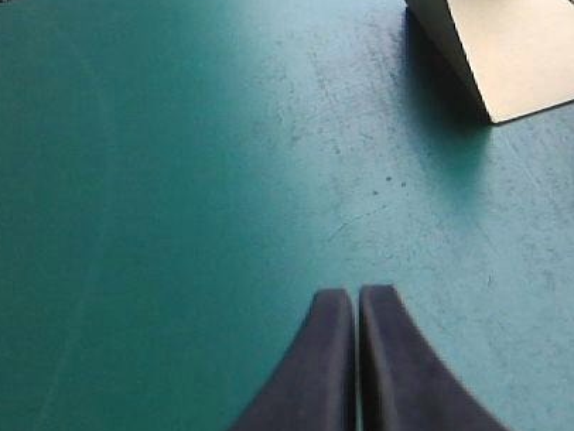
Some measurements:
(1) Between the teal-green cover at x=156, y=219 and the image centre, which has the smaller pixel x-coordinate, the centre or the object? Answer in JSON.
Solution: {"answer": "the object"}
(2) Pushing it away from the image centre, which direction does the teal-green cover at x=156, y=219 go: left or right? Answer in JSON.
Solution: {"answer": "left"}
